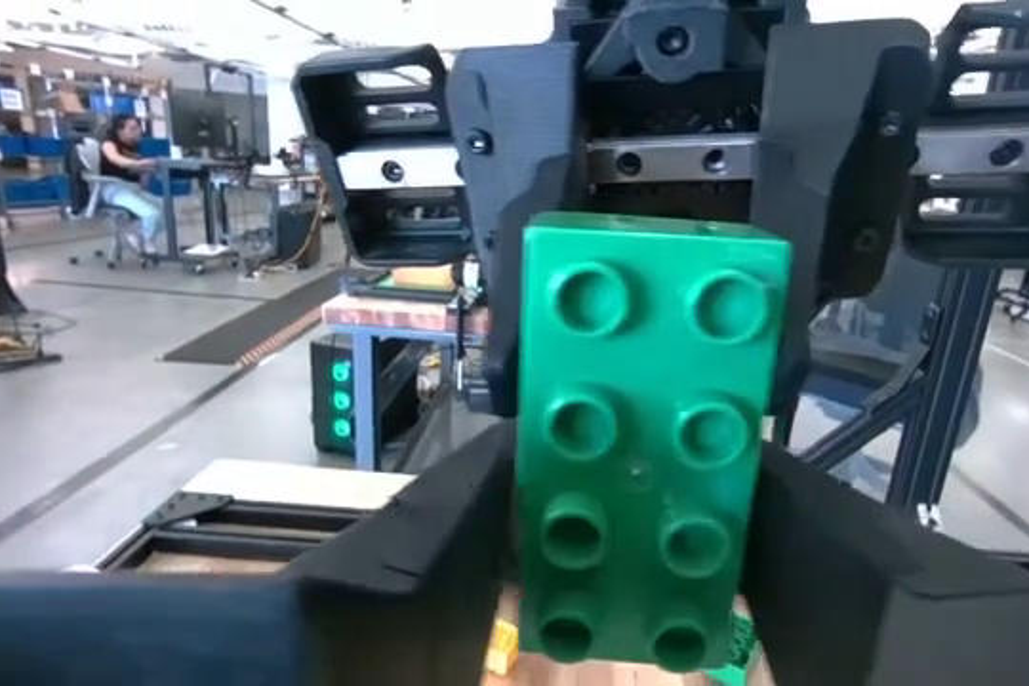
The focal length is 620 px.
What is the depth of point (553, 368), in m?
0.082
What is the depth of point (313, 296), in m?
4.908
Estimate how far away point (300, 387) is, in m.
3.238
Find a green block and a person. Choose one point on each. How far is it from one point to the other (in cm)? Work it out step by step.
Green block: pixel (645, 484), depth ~ 8.6 cm
Person: pixel (124, 157), depth ~ 457.2 cm
Gap across the image ~ 363.4 cm
Depth gap = 457.2 - 8.6 = 448.6 cm
Total distance = sqrt(gap across the image**2 + depth gap**2) = sqrt(363.4**2 + 448.6**2) = 577.3 cm
